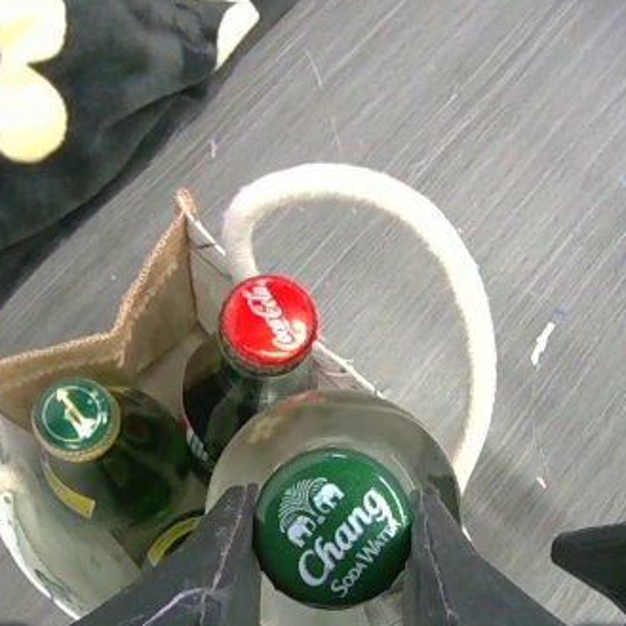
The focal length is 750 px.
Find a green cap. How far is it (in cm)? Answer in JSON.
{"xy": [332, 514], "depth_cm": 11.7}
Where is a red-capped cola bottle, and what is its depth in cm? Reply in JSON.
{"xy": [248, 366], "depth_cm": 21.1}
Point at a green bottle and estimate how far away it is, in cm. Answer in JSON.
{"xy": [134, 442], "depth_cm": 30.6}
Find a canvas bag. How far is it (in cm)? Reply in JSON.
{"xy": [172, 303], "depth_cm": 36.6}
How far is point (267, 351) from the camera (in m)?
0.205
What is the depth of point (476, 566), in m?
0.103
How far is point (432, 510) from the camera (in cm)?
13.0
